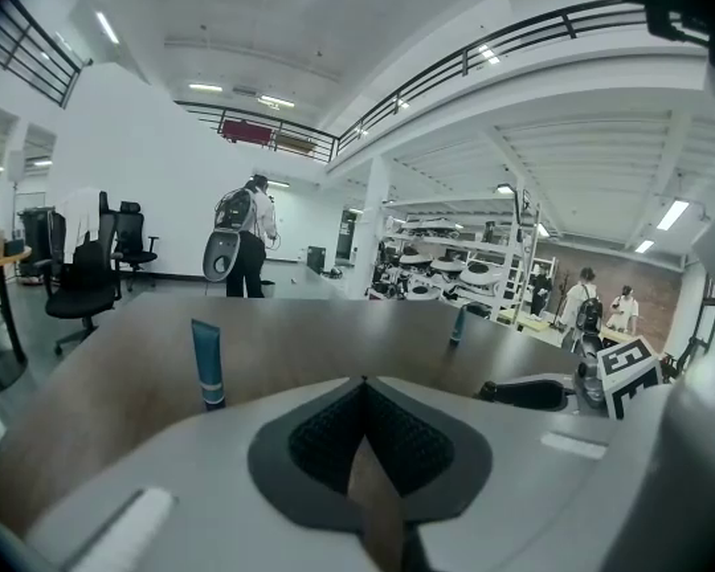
> please estimate depth for the spot at pixel (399, 121)
(Unit: metres)
2.11
> What's the camera's distance to the spot at pixel (493, 176) in metres?
2.83
> Camera-to-spot at pixel (355, 294) range in metres?
3.16
> Depth-wise, which is further back, the spot at pixel (200, 397) or the spot at pixel (256, 331)?
spot at pixel (256, 331)
> Which is further into the scene, the spot at pixel (441, 331) or the spot at pixel (381, 209)?
spot at pixel (381, 209)
> Estimate how far the spot at pixel (256, 331) lies from the spot at pixel (441, 331) in the physical scene. (Unit: metres)
0.50
